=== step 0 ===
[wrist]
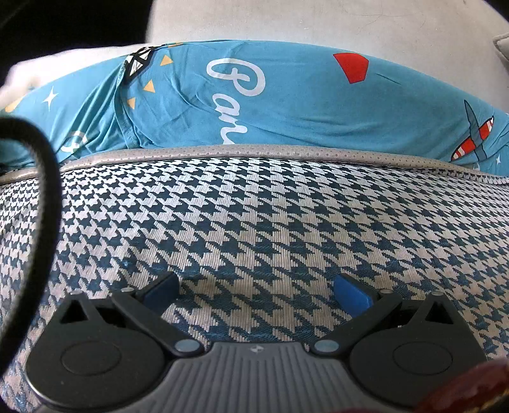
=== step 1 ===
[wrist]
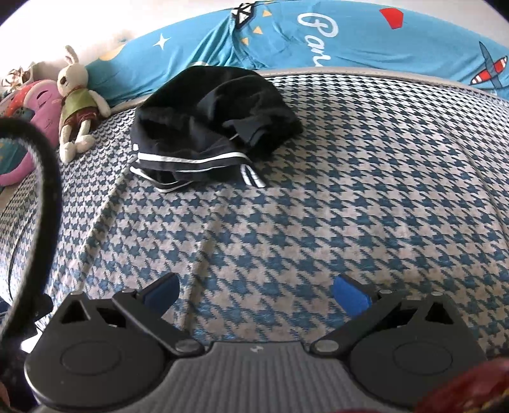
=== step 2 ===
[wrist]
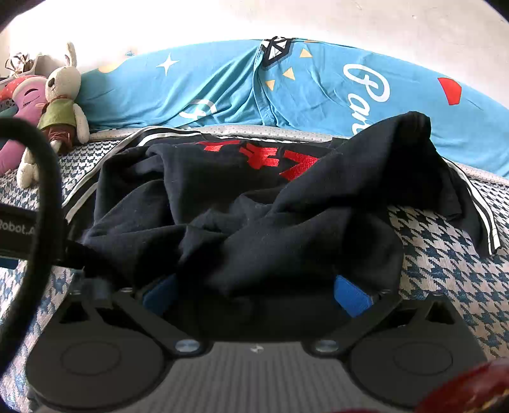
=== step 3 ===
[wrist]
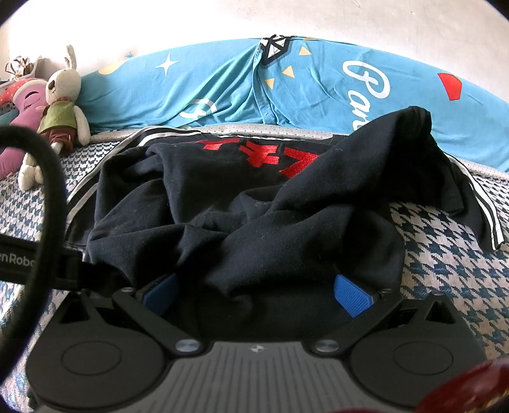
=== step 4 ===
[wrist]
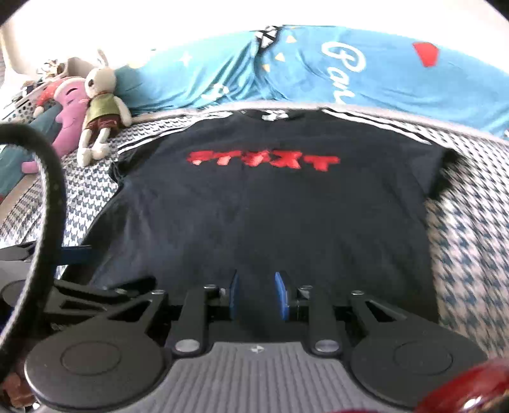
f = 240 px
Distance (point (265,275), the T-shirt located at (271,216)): 7 centimeters
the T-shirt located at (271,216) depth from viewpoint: 24 centimeters
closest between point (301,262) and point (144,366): point (144,366)
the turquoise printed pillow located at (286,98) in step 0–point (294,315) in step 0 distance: 28 centimeters
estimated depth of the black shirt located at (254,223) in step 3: 14 centimeters
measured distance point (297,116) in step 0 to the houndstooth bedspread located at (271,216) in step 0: 18 centimeters
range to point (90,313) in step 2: 6 centimeters
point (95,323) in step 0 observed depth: 6 centimeters
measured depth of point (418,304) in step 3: 7 centimeters
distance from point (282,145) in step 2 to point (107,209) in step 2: 17 centimeters
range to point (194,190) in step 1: 26 centimeters
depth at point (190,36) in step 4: 47 centimeters
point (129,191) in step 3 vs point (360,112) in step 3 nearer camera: point (129,191) in step 3
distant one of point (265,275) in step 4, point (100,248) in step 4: point (100,248) in step 4
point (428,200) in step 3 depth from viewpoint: 19 centimeters
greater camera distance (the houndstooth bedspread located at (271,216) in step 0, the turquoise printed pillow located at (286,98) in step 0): the turquoise printed pillow
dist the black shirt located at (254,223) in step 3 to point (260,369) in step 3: 10 centimeters
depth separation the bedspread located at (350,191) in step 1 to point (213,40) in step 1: 18 centimeters
